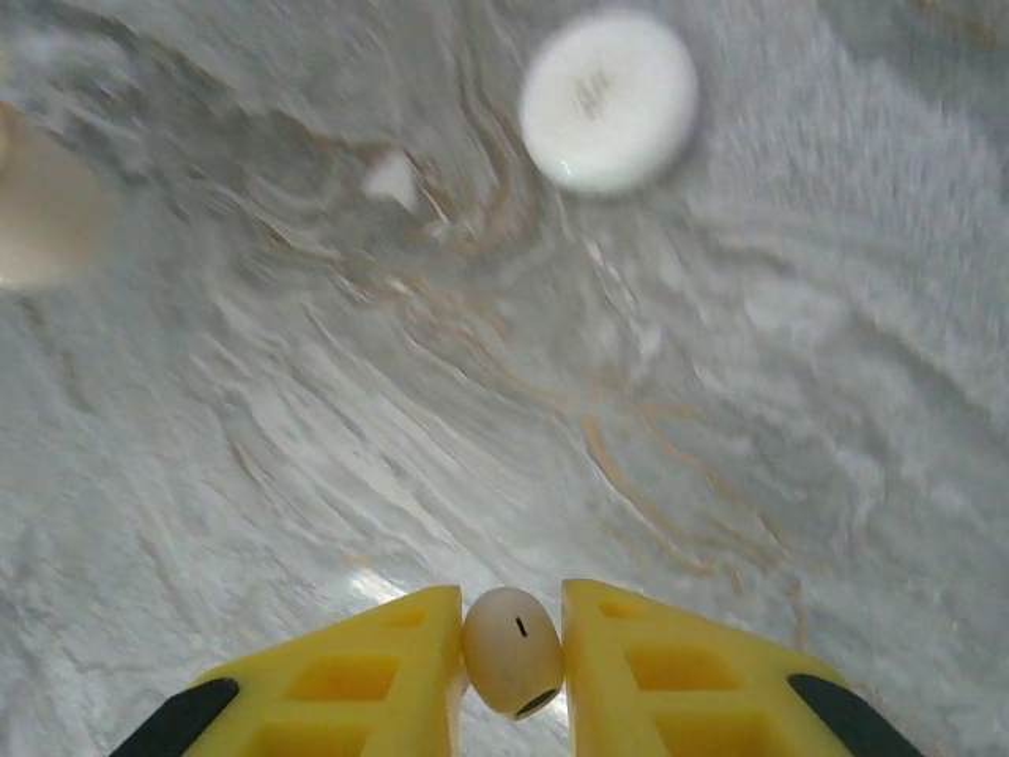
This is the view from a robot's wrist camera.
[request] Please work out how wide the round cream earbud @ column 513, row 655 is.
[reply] 1.4 cm
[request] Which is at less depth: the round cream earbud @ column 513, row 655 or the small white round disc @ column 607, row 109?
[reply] the round cream earbud
